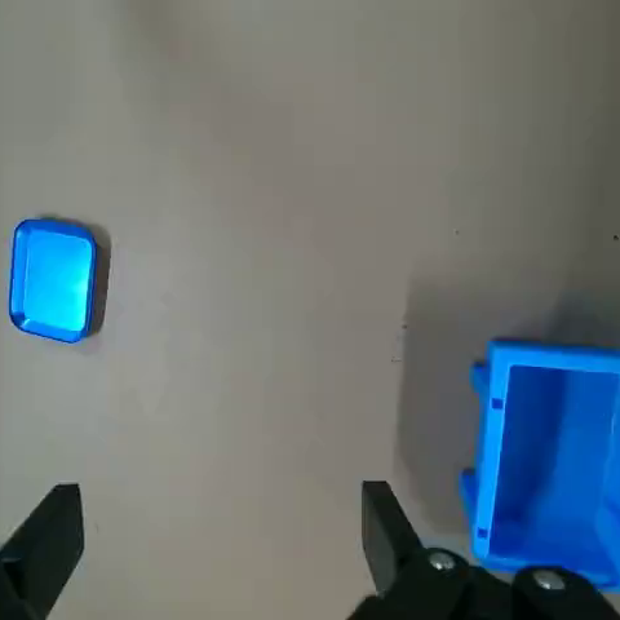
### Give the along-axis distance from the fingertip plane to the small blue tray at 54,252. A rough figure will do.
12 in

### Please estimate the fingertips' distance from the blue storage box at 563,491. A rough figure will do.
13 in

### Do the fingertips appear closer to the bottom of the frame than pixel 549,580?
No

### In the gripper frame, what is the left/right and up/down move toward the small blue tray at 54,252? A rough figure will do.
Left by 7 in, up by 3 in

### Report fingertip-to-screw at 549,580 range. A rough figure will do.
4 in

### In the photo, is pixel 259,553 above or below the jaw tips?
Below

